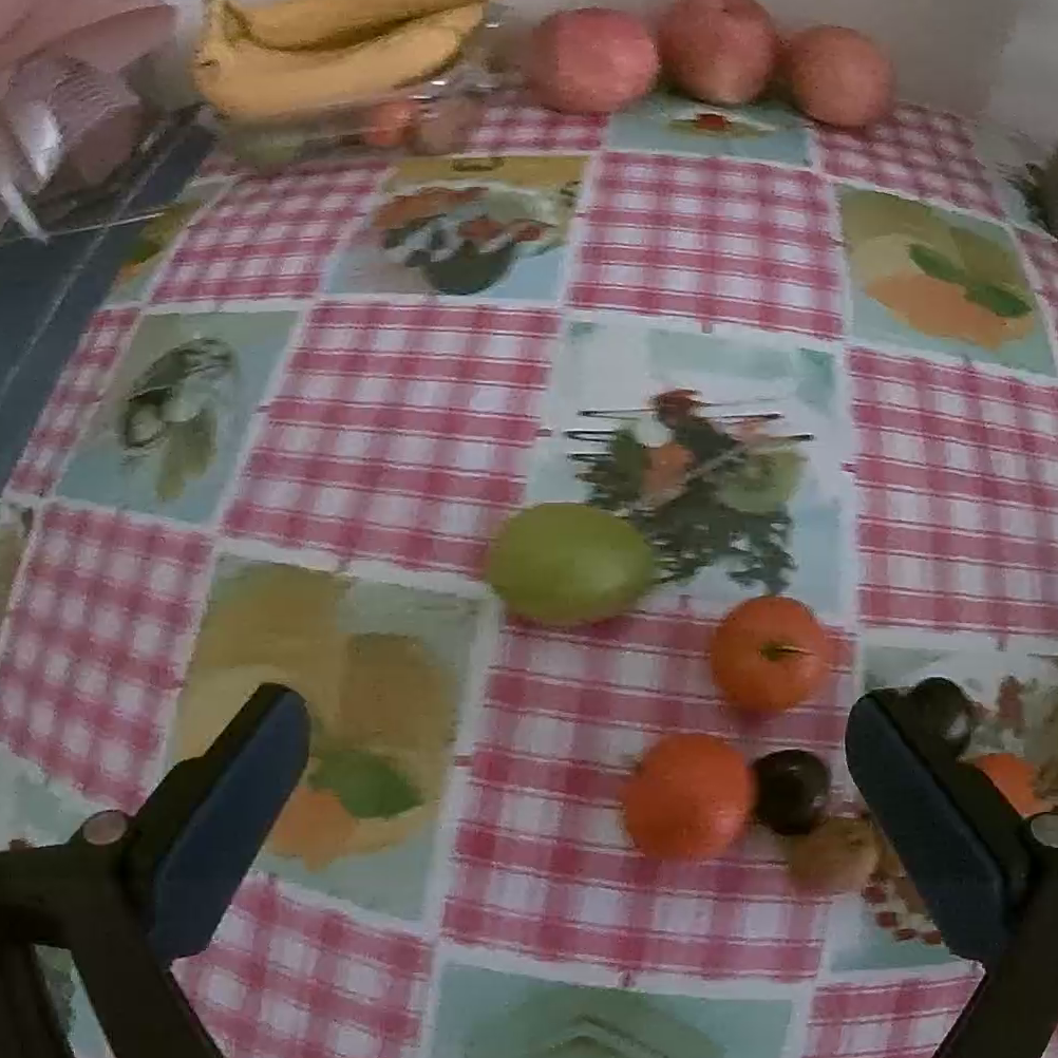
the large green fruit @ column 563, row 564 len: 5.4cm
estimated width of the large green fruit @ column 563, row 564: 3.8cm
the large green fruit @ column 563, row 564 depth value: 19.6cm
